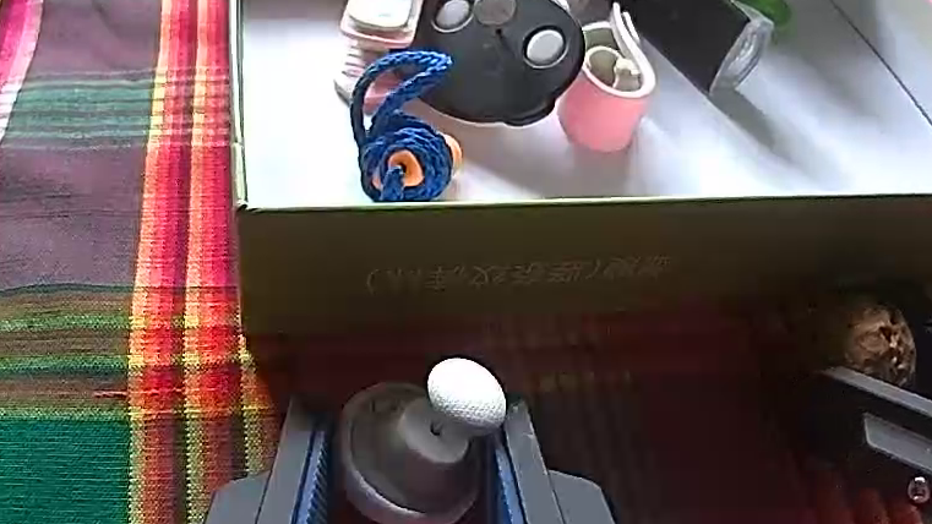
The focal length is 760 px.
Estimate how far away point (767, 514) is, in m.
0.128
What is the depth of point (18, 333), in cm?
13.1
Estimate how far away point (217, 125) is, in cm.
17.3
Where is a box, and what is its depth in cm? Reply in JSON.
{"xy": [871, 152], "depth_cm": 20.7}
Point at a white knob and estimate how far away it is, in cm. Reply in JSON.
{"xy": [463, 396], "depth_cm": 10.2}
